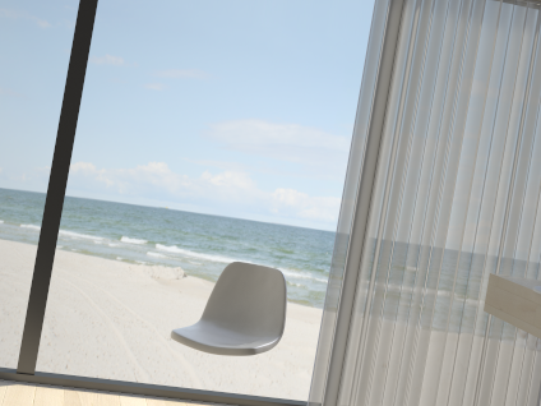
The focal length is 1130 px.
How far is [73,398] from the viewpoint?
16.0 feet

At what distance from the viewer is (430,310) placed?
17.0ft

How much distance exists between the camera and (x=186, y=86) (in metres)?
15.3

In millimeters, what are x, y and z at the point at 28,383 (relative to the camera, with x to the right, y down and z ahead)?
(-1035, 774, 5024)

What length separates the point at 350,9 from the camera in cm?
1525

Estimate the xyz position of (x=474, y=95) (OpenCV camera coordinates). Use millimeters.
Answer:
(943, -500, 5168)

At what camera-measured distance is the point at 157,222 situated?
1534 centimetres

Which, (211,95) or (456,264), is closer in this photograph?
(456,264)

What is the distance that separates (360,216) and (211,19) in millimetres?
10479

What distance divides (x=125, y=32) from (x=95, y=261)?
3.05 metres

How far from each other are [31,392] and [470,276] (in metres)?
2.01

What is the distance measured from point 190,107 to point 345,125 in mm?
2094

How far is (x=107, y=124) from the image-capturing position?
49.7ft

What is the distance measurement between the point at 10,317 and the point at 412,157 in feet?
35.8

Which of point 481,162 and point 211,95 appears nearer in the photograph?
point 481,162

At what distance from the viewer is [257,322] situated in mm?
4814

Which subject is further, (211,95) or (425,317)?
(211,95)

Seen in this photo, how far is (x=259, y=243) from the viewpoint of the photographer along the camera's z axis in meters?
15.4

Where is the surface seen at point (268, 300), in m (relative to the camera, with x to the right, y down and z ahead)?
(-0.01, 0.41, 4.81)

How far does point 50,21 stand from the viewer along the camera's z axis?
14.9 m

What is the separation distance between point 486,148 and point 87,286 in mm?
10774
